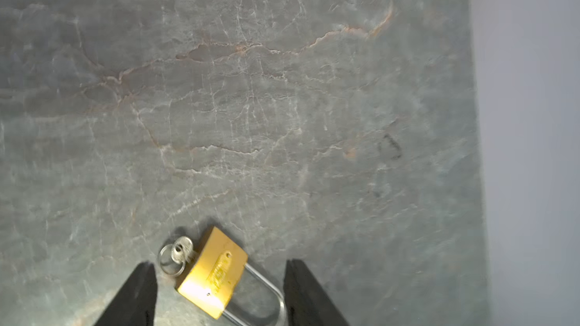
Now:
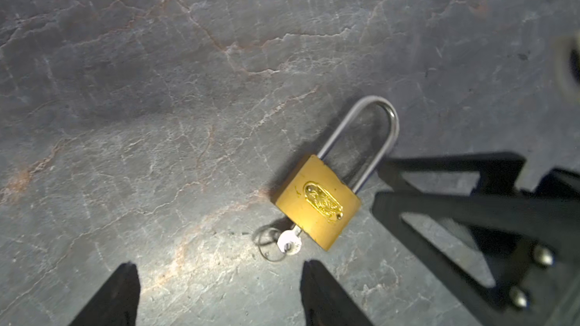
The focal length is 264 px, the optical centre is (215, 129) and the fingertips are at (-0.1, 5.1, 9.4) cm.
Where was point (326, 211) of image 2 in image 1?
[220, 283]
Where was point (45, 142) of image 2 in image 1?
out of view
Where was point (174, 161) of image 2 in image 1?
[94, 234]
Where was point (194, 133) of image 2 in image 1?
[119, 211]
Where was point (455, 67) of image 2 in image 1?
[331, 193]
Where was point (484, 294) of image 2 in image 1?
out of view
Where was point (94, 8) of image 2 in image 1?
[59, 94]
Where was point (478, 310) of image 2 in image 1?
out of view
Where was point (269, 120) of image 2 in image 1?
[185, 211]
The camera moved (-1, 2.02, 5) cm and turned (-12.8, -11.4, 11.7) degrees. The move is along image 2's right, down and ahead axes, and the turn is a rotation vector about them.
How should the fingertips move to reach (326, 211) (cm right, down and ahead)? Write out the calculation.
Match in image 1: (220, 283)
Lens distortion: small, but non-square pixels can throw off triangulation
Depth by eye ~ 19.0 cm
Right of the camera ~ 8.0 cm
Down from the camera ~ 5.5 cm
From the fingertips = (right, down, depth) - fingertips = (8.0, 5.5, 19.0) - (-0.1, 5.1, 9.4) = (8.1, 0.4, 9.6) cm
Between the fingers? no
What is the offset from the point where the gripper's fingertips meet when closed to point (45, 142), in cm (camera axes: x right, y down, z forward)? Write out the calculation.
Match in image 1: out of view, so can't triangulate
Depth by eye ~ 16.6 cm
Right of the camera = (x - centre x) * depth / focal length = (45 - 215) * 16.6 / 264 = -10.7 cm
Down from the camera = (y - centre y) * depth / focal length = (142 - 129) * 16.6 / 264 = 0.8 cm
From the fingertips = (right, down, depth) - fingertips = (-10.7, 0.8, 16.6) - (-0.1, 5.1, 9.4) = (-10.6, -4.3, 7.2) cm
Between the fingers? no
